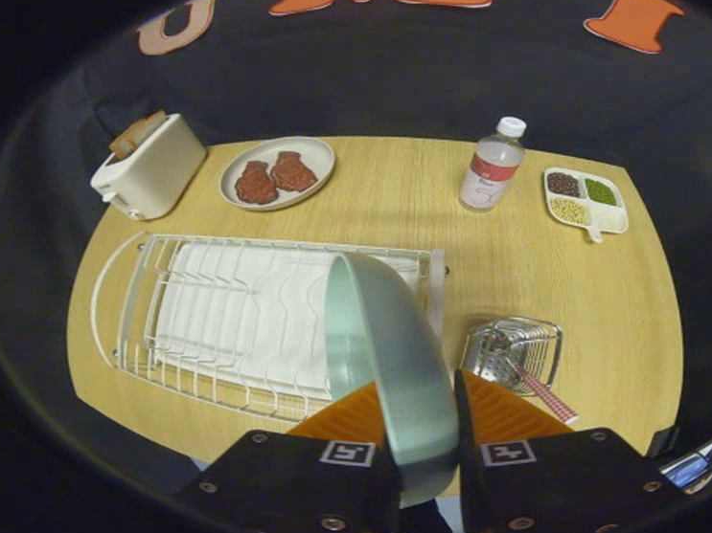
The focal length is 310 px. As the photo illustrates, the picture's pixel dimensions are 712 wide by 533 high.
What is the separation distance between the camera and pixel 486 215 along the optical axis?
0.42 m

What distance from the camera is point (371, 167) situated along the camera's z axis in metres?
0.47

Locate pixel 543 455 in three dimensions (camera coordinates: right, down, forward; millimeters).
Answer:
(46, 59, 58)

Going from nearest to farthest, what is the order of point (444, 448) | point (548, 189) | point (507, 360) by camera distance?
point (444, 448), point (507, 360), point (548, 189)

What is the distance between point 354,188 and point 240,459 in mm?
443

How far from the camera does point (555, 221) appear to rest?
400 millimetres

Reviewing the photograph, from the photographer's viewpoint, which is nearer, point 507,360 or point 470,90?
point 507,360

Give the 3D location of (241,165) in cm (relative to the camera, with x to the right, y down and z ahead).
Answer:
(-20.4, -19.5, 49.1)

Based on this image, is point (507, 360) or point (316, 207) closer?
point (507, 360)

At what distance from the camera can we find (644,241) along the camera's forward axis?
358 millimetres

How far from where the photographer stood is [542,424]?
0.256 ft

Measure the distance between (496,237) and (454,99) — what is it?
0.982 ft

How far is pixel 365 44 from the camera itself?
396 mm

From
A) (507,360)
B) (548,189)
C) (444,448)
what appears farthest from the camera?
(548,189)

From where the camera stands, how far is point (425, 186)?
0.45 meters

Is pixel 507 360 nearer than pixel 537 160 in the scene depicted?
Yes

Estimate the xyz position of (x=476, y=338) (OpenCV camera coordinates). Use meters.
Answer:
(0.137, 0.096, 0.334)

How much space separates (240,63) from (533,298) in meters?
0.69

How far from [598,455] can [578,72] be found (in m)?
0.61

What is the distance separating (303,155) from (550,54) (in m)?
0.47

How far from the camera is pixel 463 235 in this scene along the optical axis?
412 mm

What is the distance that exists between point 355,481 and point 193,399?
395mm

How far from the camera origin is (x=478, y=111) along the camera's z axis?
0.47 meters
